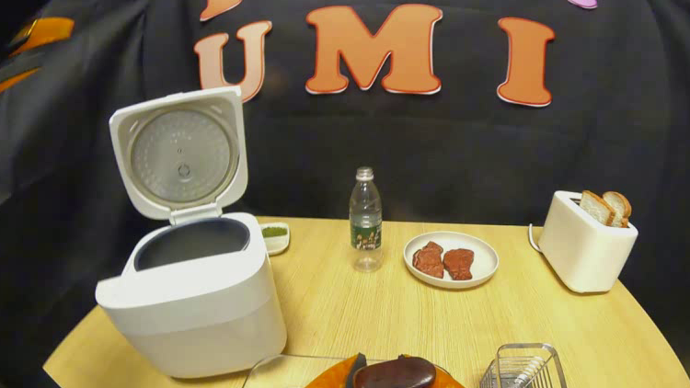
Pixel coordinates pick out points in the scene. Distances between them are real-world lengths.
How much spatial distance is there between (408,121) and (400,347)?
1.985 ft

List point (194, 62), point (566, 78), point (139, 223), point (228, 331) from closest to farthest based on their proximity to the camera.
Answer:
point (228, 331), point (566, 78), point (194, 62), point (139, 223)

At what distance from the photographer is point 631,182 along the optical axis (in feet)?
2.019

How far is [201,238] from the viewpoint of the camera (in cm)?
48.8

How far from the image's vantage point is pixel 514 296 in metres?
0.424

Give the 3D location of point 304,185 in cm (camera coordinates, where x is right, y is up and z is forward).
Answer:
(-12.2, 3.1, 86.6)

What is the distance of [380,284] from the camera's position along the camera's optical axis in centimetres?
51.2

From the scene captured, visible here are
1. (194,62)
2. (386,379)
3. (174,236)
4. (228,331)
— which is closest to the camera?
(386,379)

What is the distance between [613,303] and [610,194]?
24.2 centimetres

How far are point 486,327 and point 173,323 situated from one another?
0.428m

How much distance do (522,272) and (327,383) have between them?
54.4cm

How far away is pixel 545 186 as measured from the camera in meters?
0.710

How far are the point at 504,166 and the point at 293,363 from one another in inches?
28.85

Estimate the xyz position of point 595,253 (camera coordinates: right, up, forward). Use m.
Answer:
(0.427, -0.102, 0.359)

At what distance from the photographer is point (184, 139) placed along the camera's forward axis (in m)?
0.427

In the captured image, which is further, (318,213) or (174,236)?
(318,213)

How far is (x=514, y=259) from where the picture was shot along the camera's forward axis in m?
0.538

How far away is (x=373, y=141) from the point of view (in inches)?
30.57

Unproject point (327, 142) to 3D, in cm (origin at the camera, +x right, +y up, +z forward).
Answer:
(-4.9, 16.3, 80.2)

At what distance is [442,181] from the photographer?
77.5cm

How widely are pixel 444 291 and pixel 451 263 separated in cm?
8.3

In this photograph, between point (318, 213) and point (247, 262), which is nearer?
point (247, 262)
